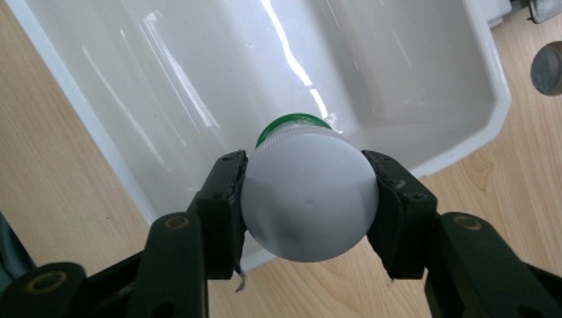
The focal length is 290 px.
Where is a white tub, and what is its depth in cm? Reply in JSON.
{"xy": [85, 113], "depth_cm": 11.7}
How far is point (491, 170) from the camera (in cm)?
27.6
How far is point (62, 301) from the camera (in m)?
0.049
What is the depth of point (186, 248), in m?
0.061
